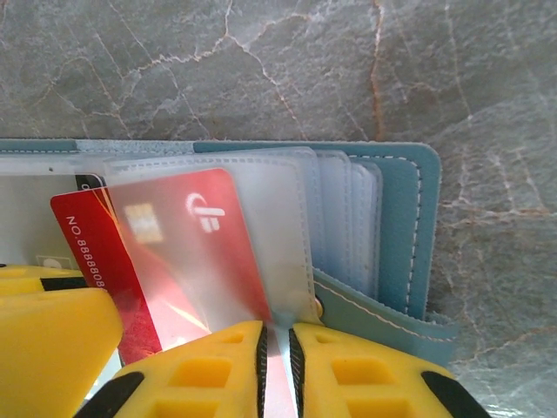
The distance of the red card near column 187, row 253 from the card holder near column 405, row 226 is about 5.3cm.
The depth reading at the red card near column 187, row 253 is 8.7cm.
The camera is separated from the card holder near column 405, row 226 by 7.3cm.
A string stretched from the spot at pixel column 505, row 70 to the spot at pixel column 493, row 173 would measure 2.0cm.
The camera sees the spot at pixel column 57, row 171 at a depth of 10.3cm.
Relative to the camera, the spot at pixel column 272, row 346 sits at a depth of 9.2cm.
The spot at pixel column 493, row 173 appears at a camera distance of 6.9cm.
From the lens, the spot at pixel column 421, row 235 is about 7.3cm away.
